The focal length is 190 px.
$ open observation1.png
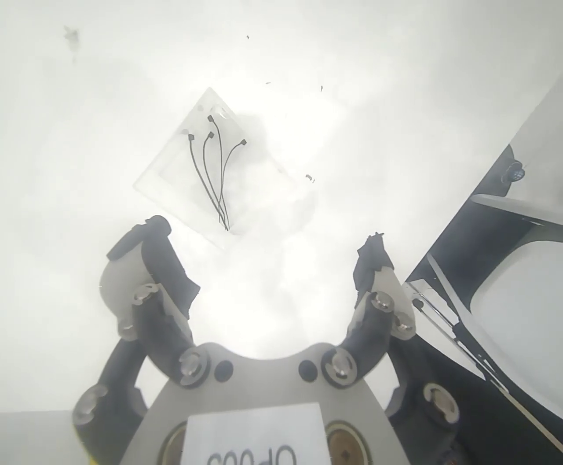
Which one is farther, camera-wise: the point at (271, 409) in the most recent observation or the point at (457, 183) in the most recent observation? The point at (457, 183) in the most recent observation
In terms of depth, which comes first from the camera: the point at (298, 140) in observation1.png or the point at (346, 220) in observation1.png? The point at (298, 140) in observation1.png
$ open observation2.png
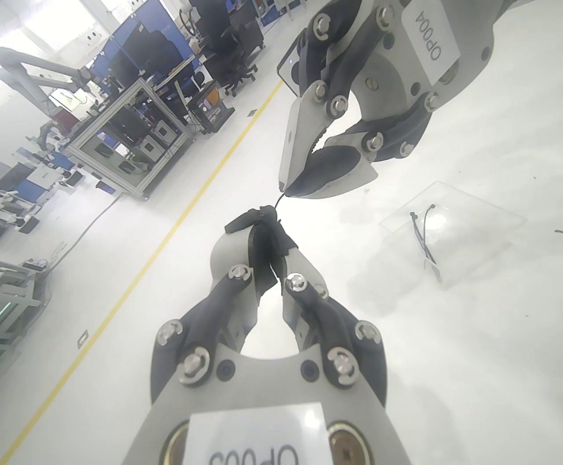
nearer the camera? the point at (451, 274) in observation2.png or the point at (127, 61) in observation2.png The point at (451, 274) in observation2.png
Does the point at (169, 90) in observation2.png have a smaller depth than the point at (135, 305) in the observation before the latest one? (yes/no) No
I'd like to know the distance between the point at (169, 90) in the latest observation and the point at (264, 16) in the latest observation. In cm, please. 307.9 centimetres
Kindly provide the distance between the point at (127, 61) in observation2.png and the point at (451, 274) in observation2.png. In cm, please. 361.8 centimetres
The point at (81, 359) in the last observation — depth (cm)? 167.0 centimetres
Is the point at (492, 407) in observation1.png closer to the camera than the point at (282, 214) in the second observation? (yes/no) No
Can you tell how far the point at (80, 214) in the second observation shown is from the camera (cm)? 395.3 centimetres
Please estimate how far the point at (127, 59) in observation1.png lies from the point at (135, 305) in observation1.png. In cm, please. 18.9 centimetres
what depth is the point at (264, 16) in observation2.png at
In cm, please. 402.0 centimetres
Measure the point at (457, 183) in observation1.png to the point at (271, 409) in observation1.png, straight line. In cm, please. 30.6 centimetres
